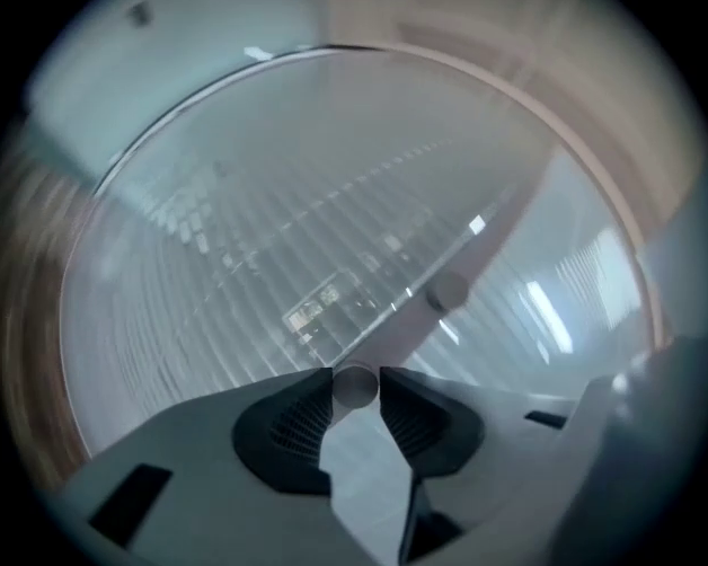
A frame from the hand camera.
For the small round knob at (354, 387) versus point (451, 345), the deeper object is point (451, 345).
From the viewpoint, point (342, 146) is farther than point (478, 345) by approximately 77 mm.
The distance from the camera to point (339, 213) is 193 mm.
